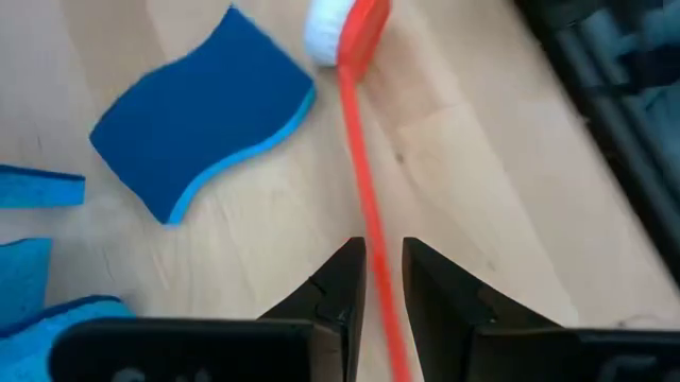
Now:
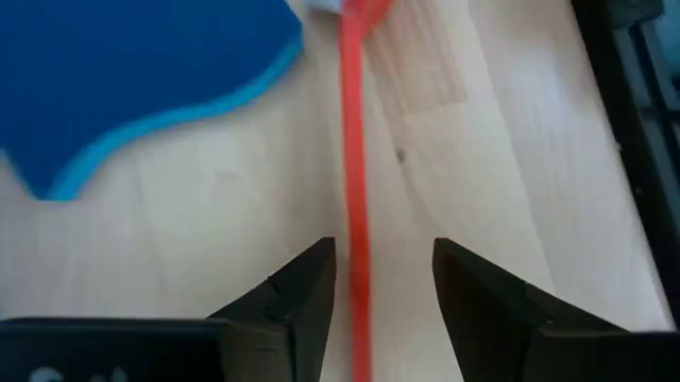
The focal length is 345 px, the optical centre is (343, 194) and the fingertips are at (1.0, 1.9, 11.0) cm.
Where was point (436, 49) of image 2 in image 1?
[414, 77]
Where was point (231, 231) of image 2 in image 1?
[286, 234]
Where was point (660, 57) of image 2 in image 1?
[601, 46]
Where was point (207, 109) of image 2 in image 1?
[259, 149]
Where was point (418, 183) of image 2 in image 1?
[417, 178]
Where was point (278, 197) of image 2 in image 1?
[316, 205]
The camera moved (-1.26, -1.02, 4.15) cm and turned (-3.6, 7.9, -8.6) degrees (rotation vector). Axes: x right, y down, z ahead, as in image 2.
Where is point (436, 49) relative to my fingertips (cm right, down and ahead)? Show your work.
Same point in image 1: (414, 77)
Lens distortion: small
With the camera's turn undone = (414, 77) rotated by (3.6, -7.9, 8.6) degrees = (385, 64)
Disparity in x = 385 - 436 = -51 px
Pixels from centre = 385 - 343 = 42 px
Depth = (focal length * move right - pixels from centre * move ahead) / disparity = (345 * (-1.26) - 42 * 4.15) / (-51) = (-434.7 - 174.3) / (-51) = -609 / (-51) = 11.9 cm
Right of the camera = (x - centre x) * depth / focal length = (436 - 343) * 11.9 / 345 = 3.2 cm
Down from the camera = (y - centre y) * depth / focal length = (49 - 194) * 11.9 / 345 = -5.0 cm
Offset = (right, down, depth) - fingertips = (3.2, -5.0, 11.9) - (1.0, 1.9, 11.0) = (2.2, -6.9, 0.9) cm
Between the fingers? no
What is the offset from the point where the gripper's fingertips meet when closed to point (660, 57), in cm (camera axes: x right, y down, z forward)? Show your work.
Same point in image 1: (601, 46)
Lens distortion: small
With the camera's turn undone = (601, 46) rotated by (3.6, -7.9, 8.6) degrees = (557, 69)
Disparity in x = 557 - 660 = -103 px
Pixels from centre = 557 - 343 = 214 px
Depth = (focal length * move right - pixels from centre * move ahead) / disparity = (345 * (-1.26) - 214 * 4.15) / (-103) = (-434.7 - 888.1) / (-103) = -1322.8 / (-103) = 12.8 cm
Right of the camera: about 11.9 cm
Down from the camera: about -5.2 cm
Offset = (right, down, depth) - fingertips = (11.9, -5.2, 12.8) - (1.0, 1.9, 11.0) = (10.9, -7.1, 1.8) cm
Between the fingers? no
